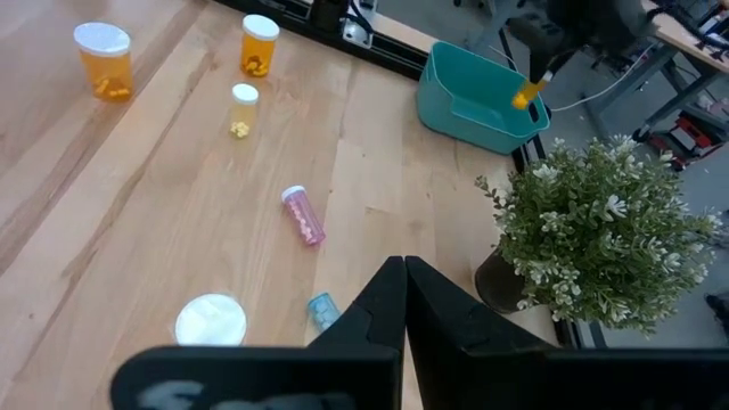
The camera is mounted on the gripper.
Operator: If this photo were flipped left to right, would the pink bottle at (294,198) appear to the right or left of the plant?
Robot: right
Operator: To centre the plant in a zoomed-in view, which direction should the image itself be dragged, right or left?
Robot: left
